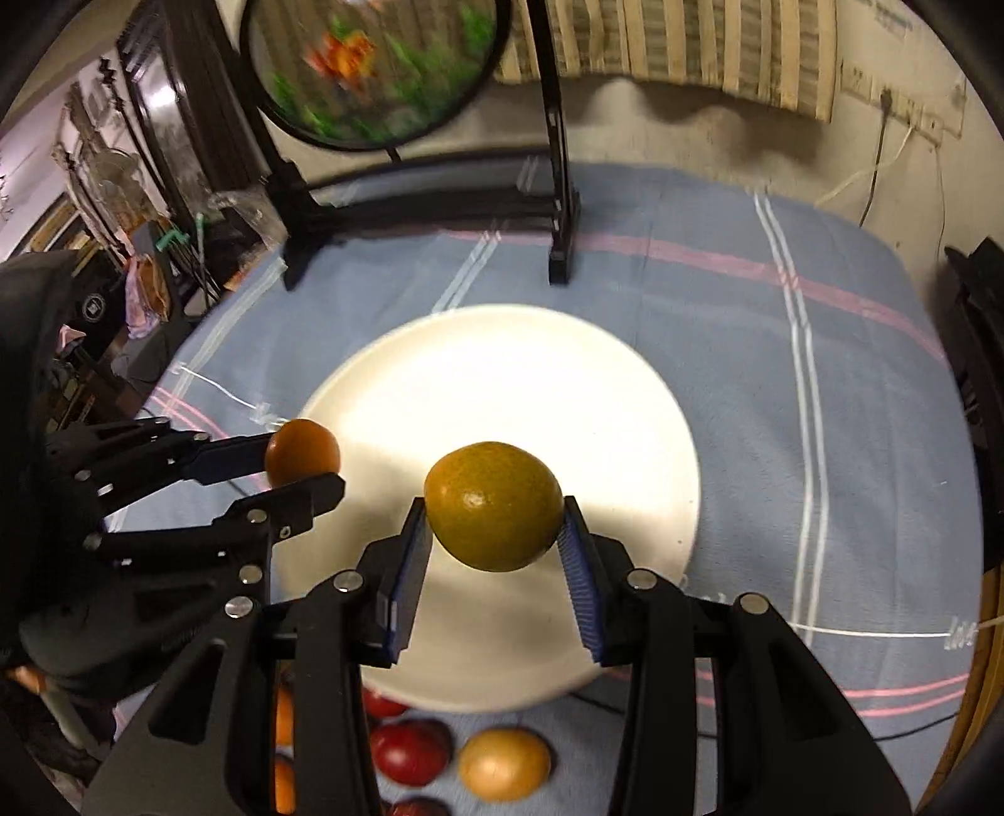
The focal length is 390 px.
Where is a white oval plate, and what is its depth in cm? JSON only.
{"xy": [541, 381], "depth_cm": 25.5}
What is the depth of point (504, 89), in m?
0.695
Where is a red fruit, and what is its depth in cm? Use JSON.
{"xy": [378, 707], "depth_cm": 15.0}
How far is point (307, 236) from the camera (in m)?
0.428
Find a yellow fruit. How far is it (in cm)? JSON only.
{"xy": [493, 499], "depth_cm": 9.8}
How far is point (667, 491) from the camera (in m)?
0.188
